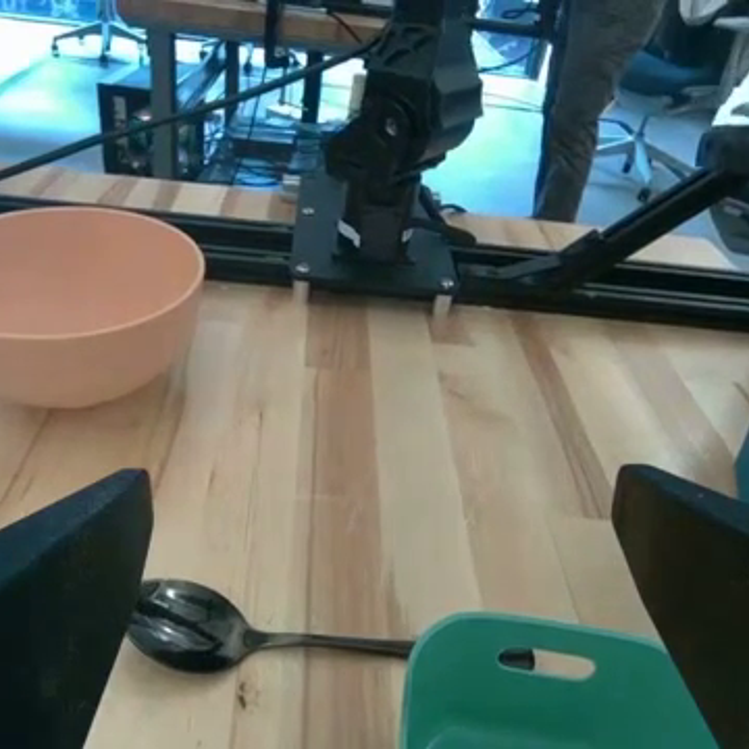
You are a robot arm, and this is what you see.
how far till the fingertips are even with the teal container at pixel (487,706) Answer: 0.091 m.
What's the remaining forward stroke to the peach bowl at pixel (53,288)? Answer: 0.314 m.
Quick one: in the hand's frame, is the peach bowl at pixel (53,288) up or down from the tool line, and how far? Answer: Down: 0.033 m.
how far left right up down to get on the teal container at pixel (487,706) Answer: Right: 0.045 m and down: 0.138 m.
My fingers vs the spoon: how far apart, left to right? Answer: Left: 0.065 m.
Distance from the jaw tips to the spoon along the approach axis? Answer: 0.113 m.
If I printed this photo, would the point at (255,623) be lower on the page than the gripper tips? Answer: Yes.
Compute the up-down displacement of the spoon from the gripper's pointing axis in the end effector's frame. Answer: Down: 0.124 m.
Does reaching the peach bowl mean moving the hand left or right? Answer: Left.
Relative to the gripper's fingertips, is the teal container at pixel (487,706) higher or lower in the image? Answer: Lower.
